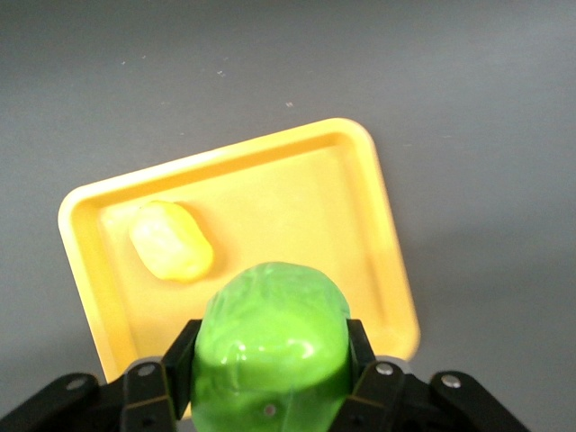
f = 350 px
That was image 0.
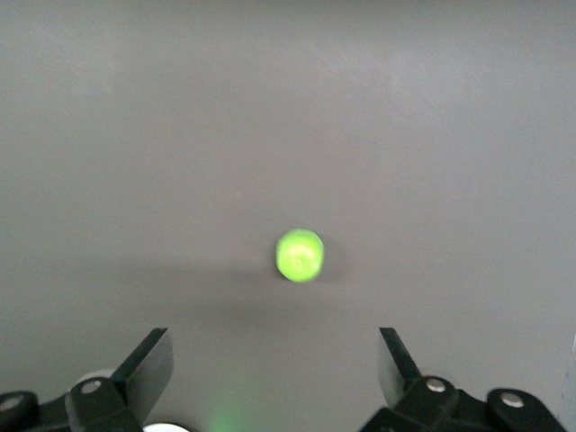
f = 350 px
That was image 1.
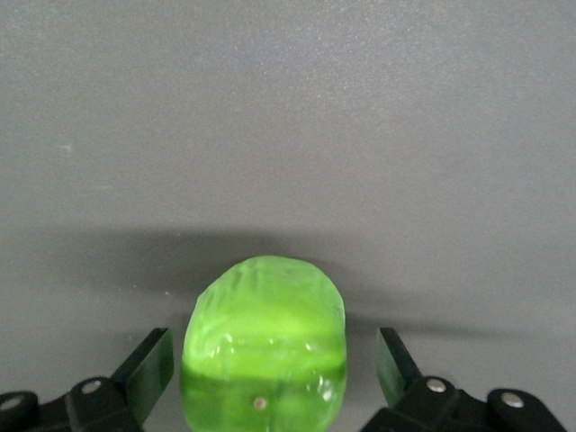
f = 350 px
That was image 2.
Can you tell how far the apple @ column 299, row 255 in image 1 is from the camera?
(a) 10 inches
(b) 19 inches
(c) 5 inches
(b)

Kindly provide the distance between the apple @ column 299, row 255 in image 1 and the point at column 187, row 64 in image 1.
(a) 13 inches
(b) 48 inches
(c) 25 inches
(a)

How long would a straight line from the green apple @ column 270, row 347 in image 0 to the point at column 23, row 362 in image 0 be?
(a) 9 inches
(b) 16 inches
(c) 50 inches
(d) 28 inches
(b)

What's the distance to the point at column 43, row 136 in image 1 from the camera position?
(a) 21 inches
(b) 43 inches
(a)

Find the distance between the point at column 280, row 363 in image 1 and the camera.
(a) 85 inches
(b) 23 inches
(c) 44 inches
(b)

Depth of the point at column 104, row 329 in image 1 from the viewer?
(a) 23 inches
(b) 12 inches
(a)

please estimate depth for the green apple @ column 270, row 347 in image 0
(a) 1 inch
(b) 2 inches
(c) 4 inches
(c)

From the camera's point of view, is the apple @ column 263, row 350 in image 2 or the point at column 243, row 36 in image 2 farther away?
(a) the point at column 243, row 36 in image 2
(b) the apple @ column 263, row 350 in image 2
(a)

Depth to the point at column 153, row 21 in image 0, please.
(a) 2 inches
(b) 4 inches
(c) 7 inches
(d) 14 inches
(d)

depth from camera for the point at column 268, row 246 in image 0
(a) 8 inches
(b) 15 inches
(b)

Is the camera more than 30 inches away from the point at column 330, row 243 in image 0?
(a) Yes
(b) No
(b)

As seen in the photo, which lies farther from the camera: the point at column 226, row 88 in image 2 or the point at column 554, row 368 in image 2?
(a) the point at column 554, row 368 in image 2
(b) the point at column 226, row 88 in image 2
(a)

